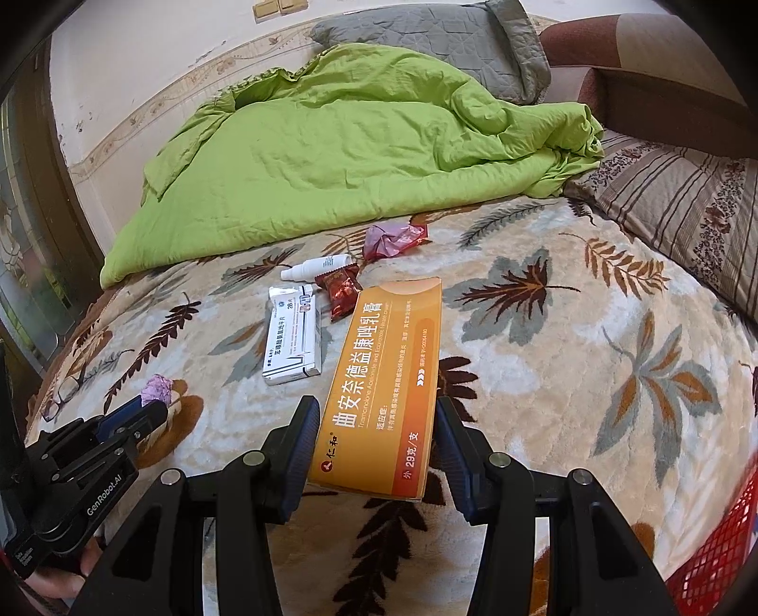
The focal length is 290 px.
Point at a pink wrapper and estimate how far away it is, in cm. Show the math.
Position in the image: (391, 238)
Opposite edges: (364, 244), (427, 231)
Span in the image = √((427 - 364)² + (244 - 231)²) = 64 px
Physical span ≈ 7.8 cm
Distance = focal length · physical span / span in the image = 290 · 7.8 / 64 = 35.3 cm
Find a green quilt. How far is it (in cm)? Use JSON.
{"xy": [372, 131], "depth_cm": 50.9}
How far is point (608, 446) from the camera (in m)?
0.131
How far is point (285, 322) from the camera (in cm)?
29.2
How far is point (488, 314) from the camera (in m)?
0.259
